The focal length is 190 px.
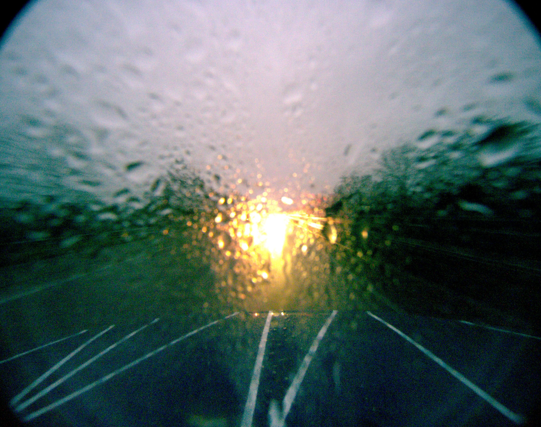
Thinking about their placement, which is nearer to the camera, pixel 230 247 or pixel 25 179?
pixel 230 247

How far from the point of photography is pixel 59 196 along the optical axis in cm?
1232

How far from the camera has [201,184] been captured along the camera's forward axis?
35594mm

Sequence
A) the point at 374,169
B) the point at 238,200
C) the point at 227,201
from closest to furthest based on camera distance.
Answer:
the point at 374,169
the point at 227,201
the point at 238,200

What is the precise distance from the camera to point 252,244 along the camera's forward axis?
34.4 ft

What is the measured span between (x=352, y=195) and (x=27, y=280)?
189 feet

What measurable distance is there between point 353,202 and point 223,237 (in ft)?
139

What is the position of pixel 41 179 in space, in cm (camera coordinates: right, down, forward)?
(-1382, -219, 1141)

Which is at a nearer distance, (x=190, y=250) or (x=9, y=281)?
(x=9, y=281)

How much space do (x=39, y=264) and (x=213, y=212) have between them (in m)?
34.9

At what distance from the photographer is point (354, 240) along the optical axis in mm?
6853

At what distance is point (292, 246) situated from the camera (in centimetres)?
935

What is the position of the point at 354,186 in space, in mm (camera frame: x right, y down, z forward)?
(19936, -7085, 45647)

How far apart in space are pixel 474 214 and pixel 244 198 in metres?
53.1

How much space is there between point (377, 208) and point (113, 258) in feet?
135

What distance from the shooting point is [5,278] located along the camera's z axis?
18.8 feet

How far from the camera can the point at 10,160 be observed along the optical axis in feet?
31.4

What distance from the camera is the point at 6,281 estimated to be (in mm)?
5390

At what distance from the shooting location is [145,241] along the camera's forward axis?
1311cm

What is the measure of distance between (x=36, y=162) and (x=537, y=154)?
37.1 metres

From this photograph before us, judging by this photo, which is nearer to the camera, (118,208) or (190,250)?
(190,250)

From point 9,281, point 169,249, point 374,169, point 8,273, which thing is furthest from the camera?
point 374,169

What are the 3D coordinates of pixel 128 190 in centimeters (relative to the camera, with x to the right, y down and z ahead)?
(-3062, -529, 4079)
